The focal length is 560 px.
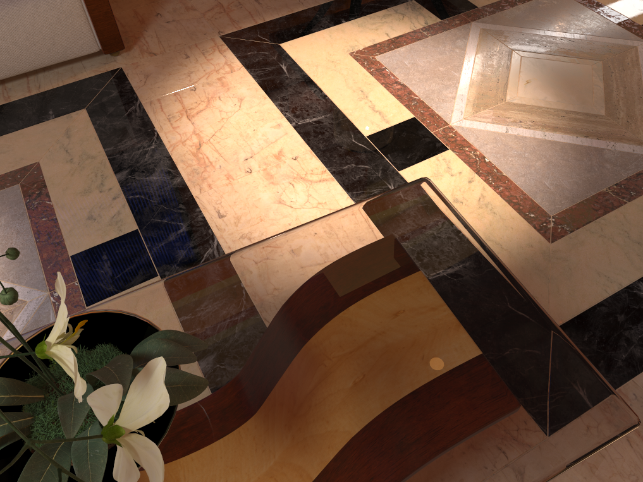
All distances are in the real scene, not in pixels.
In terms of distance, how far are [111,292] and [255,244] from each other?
761mm

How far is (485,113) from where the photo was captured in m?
2.34

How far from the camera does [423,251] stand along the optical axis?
129 cm

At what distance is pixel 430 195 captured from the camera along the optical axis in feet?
4.59

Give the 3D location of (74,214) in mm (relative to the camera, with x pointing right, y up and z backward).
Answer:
(-912, 98, -2066)

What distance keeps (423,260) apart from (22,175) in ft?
5.64

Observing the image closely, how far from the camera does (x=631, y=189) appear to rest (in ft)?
6.71

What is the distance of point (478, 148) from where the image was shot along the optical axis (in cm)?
221

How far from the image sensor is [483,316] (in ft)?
3.88

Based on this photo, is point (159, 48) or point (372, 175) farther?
point (159, 48)

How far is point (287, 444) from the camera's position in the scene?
103 cm

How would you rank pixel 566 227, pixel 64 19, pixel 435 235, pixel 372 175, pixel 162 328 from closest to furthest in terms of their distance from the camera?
pixel 162 328
pixel 435 235
pixel 566 227
pixel 372 175
pixel 64 19

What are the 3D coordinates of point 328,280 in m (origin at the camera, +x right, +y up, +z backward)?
(0.02, -0.09, -1.25)

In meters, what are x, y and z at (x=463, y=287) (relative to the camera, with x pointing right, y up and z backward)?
(0.31, -0.10, -1.23)

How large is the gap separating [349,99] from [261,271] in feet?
4.51

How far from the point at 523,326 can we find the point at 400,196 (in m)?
0.43

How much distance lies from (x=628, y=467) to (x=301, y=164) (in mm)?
1434

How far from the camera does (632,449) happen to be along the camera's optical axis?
58.4 inches

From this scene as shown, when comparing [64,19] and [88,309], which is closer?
[88,309]

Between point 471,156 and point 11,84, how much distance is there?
6.93 feet

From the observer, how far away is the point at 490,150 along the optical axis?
7.22 feet

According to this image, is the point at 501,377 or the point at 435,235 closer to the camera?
the point at 501,377

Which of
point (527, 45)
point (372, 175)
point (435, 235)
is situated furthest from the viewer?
point (527, 45)
